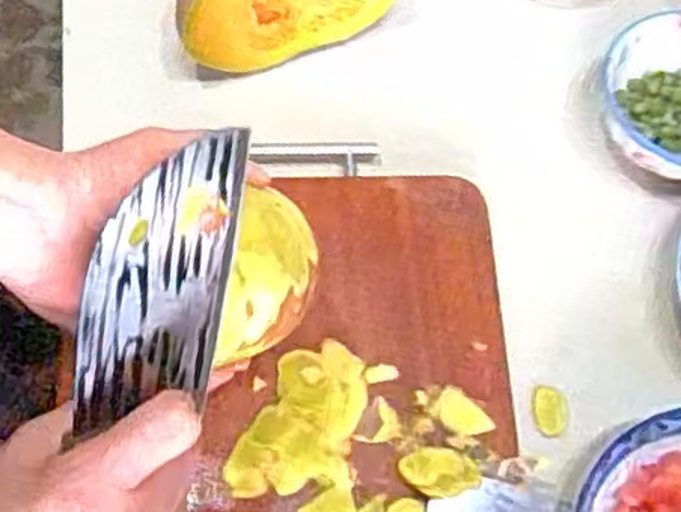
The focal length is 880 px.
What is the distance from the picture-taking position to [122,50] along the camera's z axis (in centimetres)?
64.7

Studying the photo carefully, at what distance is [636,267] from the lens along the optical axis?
1.984ft

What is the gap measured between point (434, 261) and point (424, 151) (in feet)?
0.399

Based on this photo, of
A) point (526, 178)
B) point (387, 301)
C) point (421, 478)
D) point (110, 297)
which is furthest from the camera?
point (526, 178)

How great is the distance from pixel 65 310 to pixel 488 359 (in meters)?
0.265

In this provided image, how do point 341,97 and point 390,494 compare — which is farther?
point 341,97

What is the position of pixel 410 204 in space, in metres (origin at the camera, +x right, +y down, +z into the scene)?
(0.045, -0.034, 0.572)

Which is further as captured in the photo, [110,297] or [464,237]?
[464,237]

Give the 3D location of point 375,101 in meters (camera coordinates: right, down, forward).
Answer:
(0.027, -0.116, 0.657)

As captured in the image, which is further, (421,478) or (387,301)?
(387,301)

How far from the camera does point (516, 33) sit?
66.9 centimetres

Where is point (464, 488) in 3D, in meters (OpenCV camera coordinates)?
(0.067, 0.126, 0.495)

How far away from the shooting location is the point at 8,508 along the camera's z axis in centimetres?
30.9

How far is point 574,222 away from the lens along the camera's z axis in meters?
0.623

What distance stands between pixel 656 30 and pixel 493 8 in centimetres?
12.5

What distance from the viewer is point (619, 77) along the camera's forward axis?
615mm

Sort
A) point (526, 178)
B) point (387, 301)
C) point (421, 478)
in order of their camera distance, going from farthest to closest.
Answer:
point (526, 178)
point (387, 301)
point (421, 478)

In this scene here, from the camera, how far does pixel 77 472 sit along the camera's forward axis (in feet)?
0.993

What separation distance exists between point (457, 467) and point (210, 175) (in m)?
0.253

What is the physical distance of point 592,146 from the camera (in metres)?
0.632

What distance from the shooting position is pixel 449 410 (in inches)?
20.61

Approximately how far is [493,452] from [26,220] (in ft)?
0.964

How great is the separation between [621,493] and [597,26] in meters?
0.342
